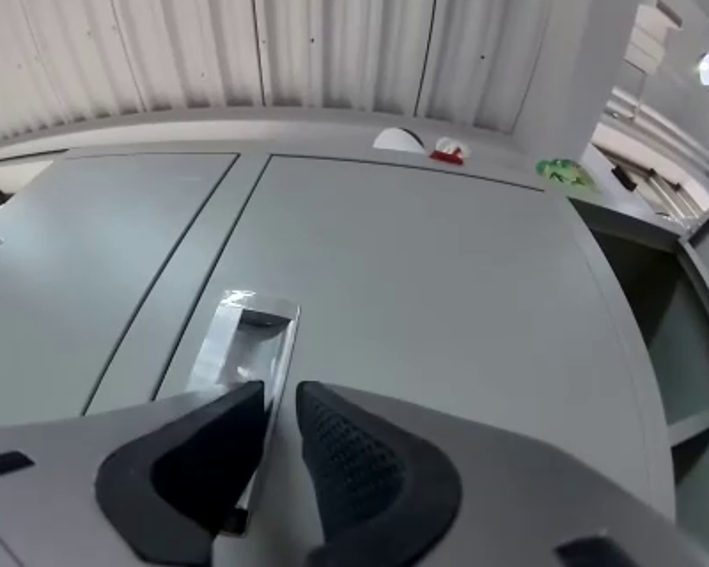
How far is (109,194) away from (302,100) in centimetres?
120.7

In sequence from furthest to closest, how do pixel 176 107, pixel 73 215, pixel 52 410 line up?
1. pixel 176 107
2. pixel 73 215
3. pixel 52 410

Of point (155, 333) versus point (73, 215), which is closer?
point (155, 333)

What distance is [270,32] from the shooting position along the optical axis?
0.810 m

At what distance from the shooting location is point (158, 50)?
2.499ft

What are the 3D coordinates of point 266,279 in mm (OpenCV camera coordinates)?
(-46, -2, 137)

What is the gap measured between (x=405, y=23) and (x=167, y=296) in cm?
130.0

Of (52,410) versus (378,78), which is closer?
(52,410)

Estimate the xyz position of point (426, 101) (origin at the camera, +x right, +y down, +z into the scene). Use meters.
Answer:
(0.366, -0.806, 1.082)

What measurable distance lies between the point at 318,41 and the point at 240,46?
1.165ft

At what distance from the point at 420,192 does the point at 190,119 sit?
1301mm

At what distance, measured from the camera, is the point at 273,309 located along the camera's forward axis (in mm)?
127

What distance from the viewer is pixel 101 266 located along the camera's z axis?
0.397 ft

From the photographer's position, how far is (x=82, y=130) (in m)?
0.874

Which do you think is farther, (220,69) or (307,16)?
(220,69)

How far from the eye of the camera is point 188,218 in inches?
6.09

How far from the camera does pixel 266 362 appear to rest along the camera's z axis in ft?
0.370

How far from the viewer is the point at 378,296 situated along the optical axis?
0.141m

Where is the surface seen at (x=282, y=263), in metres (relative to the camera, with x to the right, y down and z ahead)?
(-0.040, -0.011, 0.145)

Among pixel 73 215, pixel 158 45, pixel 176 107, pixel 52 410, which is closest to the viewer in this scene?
pixel 52 410

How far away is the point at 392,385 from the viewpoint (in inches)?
4.57

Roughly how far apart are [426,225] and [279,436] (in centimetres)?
15.0

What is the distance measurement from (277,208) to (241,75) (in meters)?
1.276
